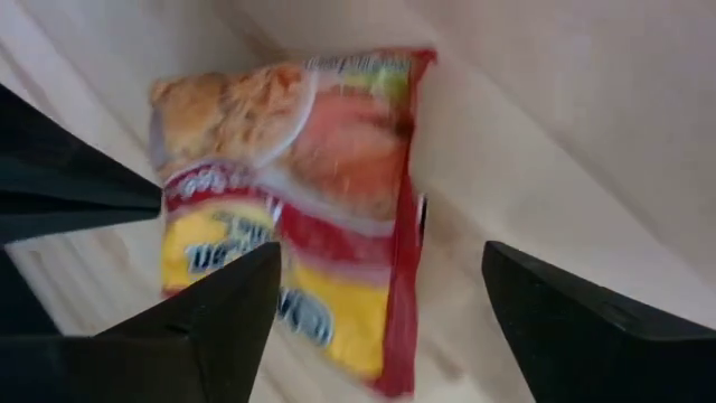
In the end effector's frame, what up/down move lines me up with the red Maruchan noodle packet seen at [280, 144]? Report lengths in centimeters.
Up 3.1 cm
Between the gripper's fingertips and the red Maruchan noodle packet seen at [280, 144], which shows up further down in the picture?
The gripper's fingertips
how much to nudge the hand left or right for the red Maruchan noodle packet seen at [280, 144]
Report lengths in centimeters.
Left 3.5 cm
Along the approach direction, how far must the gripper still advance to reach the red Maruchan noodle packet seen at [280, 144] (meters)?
0.023 m
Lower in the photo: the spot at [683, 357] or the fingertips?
The spot at [683, 357]
